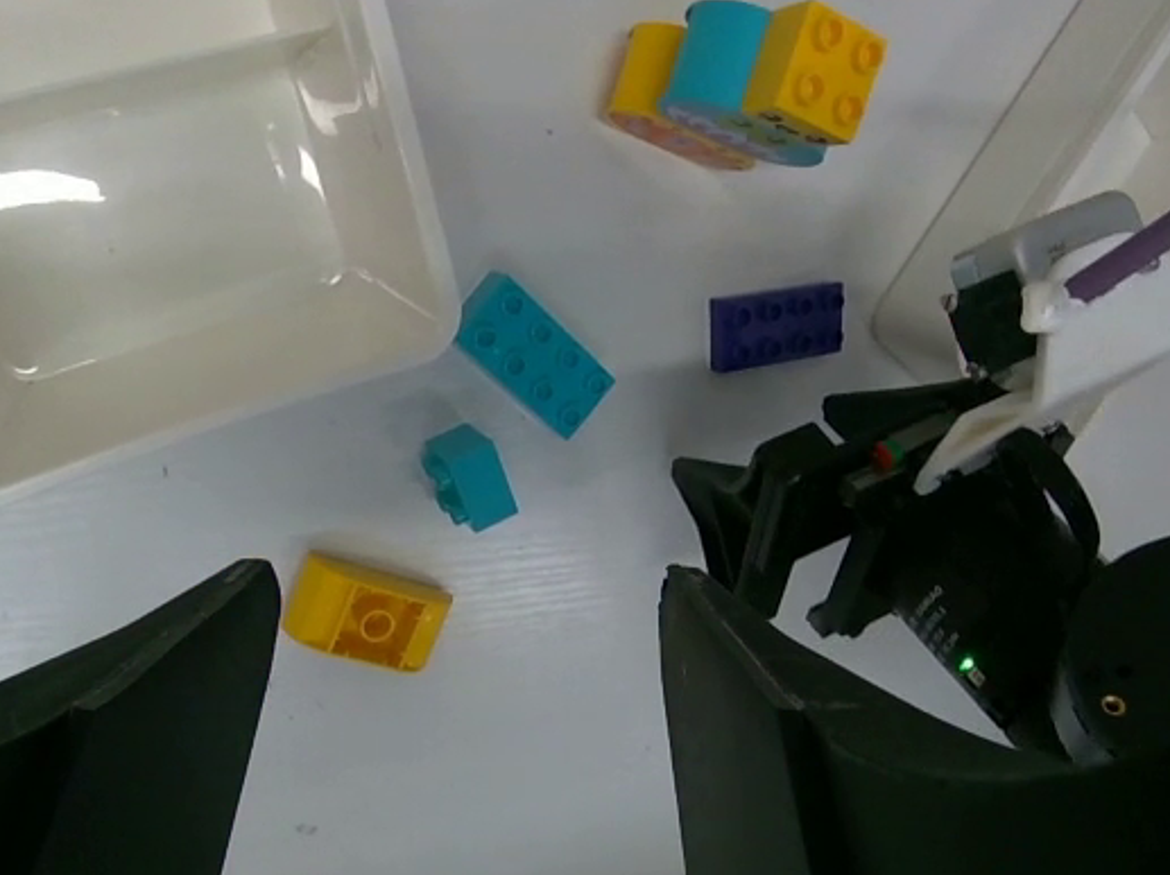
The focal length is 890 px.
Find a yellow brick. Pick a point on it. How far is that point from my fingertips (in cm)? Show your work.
Where the fingertips would meet: pixel (452, 584), depth: about 14.9 cm
Yellow brick: pixel (818, 64), depth: about 26.2 cm
Forward = object depth - fingertip depth = 26.2 - 14.9 = 11.3 cm
Right of the fingertips: about 10.4 cm
Down from the fingertips: about -14.2 cm
Distance = sqrt(forward^2 + right^2 + down^2) = sqrt(11.3^2 + 10.4^2 + (-14.2)^2) = 20.9 cm
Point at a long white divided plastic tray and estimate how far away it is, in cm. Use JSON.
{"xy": [98, 195], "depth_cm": 28.8}
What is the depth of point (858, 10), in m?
0.367
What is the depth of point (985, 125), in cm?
40.6
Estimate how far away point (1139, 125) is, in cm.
42.8
